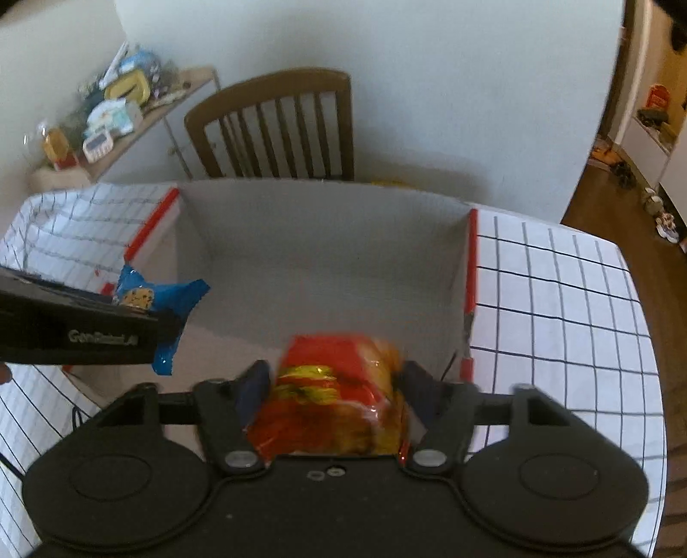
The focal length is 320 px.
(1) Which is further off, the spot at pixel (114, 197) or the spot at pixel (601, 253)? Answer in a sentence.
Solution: Of the spot at pixel (114, 197) and the spot at pixel (601, 253), the one farther from the camera is the spot at pixel (114, 197).
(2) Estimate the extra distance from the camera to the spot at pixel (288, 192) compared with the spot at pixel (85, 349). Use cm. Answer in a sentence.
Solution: Subtracting the depth of the spot at pixel (85, 349) from that of the spot at pixel (288, 192) gives 18.5 cm.
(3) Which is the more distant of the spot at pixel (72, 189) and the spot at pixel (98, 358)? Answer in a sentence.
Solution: Of the spot at pixel (72, 189) and the spot at pixel (98, 358), the one sitting further away is the spot at pixel (72, 189).
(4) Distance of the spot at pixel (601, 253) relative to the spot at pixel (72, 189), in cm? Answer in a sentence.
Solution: The straight-line distance between the spot at pixel (72, 189) and the spot at pixel (601, 253) is 99.9 cm.
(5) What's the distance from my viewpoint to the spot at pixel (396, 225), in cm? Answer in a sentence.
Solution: Relative to the camera, the spot at pixel (396, 225) sits at a depth of 25.9 cm.
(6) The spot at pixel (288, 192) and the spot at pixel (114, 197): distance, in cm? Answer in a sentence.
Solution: As the crow flies, the spot at pixel (288, 192) to the spot at pixel (114, 197) is 46.6 cm.
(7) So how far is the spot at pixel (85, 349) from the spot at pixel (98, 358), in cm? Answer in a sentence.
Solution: A straight line from the spot at pixel (85, 349) to the spot at pixel (98, 358) would be 0.8 cm long.
